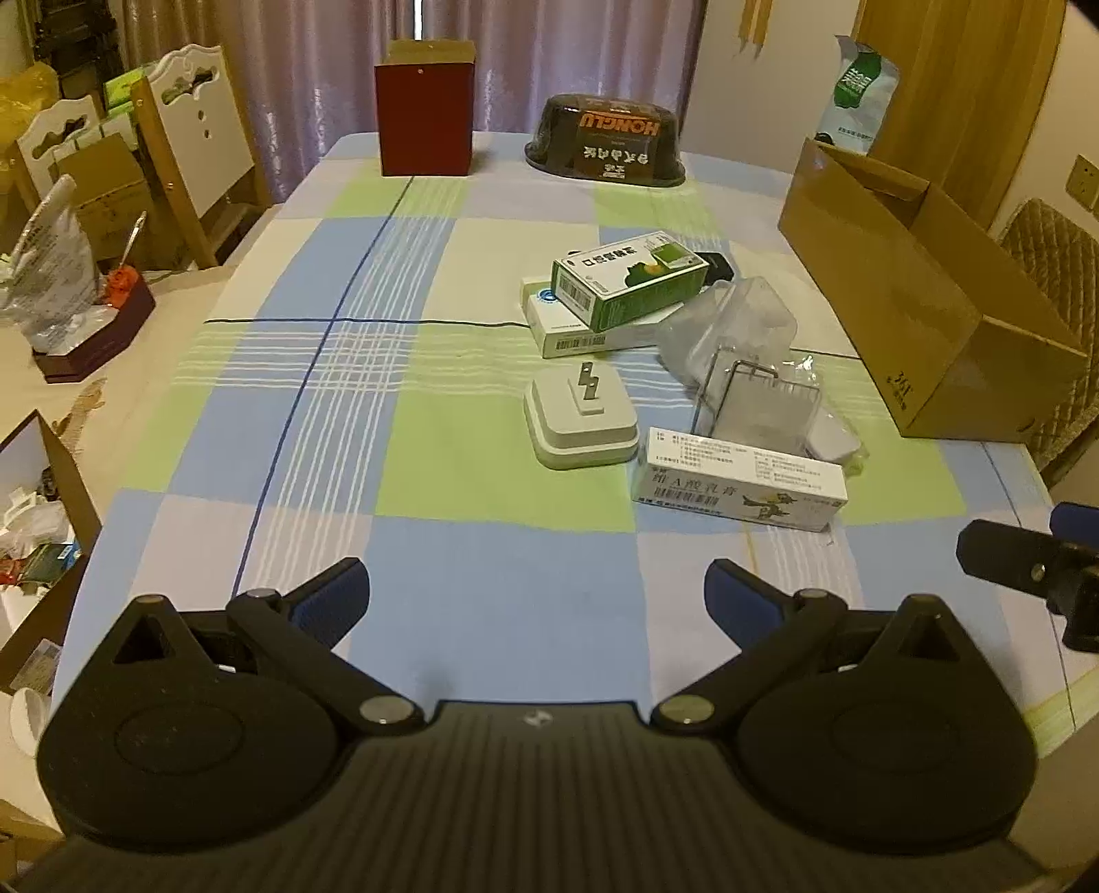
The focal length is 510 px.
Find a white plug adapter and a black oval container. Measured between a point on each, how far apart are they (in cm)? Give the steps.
White plug adapter: pixel (581, 416), depth ~ 29.3 cm
Black oval container: pixel (605, 141), depth ~ 53.6 cm
Difference across the image ~ 34.6 cm
Depth difference = 53.6 - 29.3 = 24.3 cm
Straight-line distance = sqrt(difference across the image**2 + depth difference**2) = sqrt(34.6**2 + 24.3**2) = 42.3 cm
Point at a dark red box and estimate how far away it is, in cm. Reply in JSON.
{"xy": [426, 110], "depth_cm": 47.8}
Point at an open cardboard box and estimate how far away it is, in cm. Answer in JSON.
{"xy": [921, 303], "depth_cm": 30.8}
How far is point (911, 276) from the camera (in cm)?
31.5
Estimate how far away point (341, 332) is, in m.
0.367
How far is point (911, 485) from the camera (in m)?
0.312
